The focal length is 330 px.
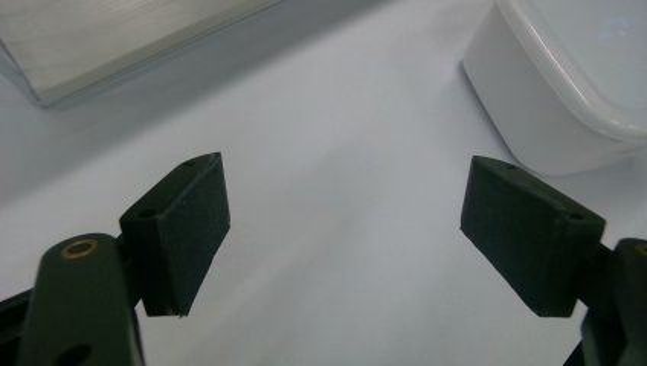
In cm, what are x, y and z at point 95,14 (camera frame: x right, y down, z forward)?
(-14.8, -11.0, 21.4)

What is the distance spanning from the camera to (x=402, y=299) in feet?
0.584

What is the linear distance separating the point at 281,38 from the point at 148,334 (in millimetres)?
206

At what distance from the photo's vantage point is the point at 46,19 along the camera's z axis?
0.207 m

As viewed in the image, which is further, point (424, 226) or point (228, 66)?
point (228, 66)

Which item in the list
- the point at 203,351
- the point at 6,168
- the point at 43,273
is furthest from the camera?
the point at 6,168

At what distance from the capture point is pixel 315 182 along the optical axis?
201mm

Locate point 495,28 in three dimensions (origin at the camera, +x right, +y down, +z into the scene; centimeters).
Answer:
(10.5, -9.5, 20.1)

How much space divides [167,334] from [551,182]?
0.814 ft

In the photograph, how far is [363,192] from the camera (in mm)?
202

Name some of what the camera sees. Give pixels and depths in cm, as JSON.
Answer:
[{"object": "white container", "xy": [579, 75], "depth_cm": 17.0}]

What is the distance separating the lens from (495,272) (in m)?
0.191

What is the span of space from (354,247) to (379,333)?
46mm

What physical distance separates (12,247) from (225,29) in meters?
0.184

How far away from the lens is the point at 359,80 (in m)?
0.238

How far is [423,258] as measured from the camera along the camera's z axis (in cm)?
18.9

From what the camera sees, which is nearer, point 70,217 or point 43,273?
point 43,273

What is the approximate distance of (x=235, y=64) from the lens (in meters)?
0.230
